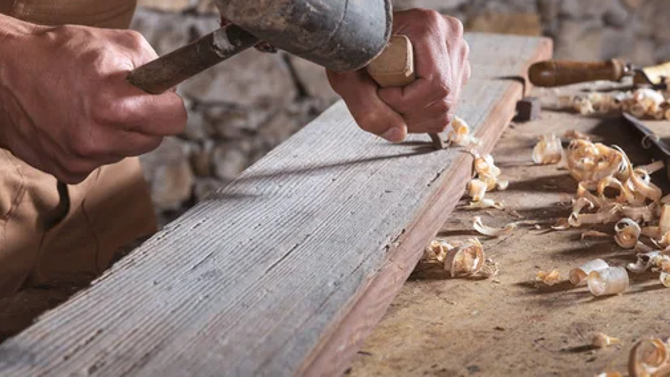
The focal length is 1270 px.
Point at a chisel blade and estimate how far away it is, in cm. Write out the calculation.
Position in the image: (649, 138)
Edges: (622, 112), (668, 157)
Apparent span = √((668 − 622)² + (157 − 112)²) = 64 px
Real span ≈ 6.5 cm
Distance from the camera = focal length × real span ÷ apparent span = 1270 × 6.5 ÷ 64 = 129.0 cm
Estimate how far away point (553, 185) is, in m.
1.23
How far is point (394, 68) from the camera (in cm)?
115.3
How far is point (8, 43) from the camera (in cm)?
104.6
